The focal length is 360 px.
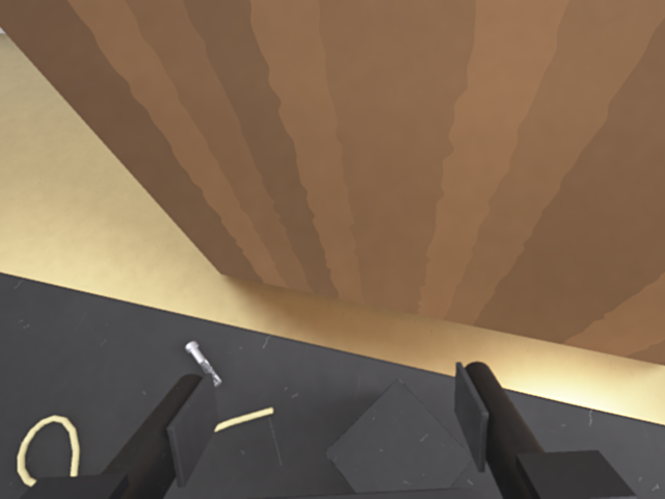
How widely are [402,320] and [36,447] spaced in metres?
0.86

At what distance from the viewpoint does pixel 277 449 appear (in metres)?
0.22

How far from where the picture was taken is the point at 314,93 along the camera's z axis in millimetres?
464

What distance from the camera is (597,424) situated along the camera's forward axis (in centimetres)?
20.2

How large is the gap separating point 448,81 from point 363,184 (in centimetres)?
22.8

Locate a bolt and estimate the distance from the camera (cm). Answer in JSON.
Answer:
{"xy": [202, 361], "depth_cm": 25.3}

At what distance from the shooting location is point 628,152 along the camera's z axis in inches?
15.44

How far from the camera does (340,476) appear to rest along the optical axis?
211 millimetres

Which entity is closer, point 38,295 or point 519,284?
point 38,295

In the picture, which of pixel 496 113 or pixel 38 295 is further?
pixel 496 113

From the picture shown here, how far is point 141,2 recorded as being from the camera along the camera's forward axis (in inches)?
17.05

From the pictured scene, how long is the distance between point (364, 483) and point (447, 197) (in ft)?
1.53

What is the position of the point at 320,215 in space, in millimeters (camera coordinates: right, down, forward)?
(-21, -67, 710)

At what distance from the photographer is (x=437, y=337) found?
97.2 centimetres

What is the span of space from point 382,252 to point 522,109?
1.380 feet

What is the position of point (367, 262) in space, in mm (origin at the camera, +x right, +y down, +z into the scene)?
(83, 30, 823)

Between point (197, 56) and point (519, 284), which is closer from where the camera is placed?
point (197, 56)

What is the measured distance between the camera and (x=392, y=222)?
0.66m
